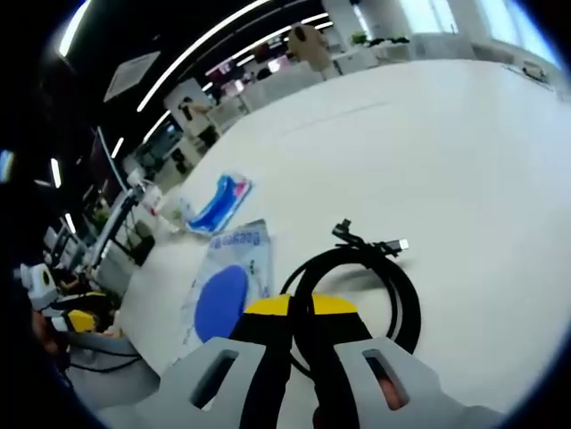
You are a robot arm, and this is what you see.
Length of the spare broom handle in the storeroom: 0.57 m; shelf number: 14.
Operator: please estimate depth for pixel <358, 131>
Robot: I'd say 310 mm.
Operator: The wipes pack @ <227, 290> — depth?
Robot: About 187 mm from the camera.
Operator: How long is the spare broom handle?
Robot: 0.57 m
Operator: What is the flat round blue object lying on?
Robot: It is lying on a flat, pale packet with printing on it.
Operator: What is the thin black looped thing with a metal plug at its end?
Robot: It is a black cable with connectors.
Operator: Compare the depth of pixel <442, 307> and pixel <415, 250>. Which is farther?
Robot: The more distant is pixel <415, 250>.
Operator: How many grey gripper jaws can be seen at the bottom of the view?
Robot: Two
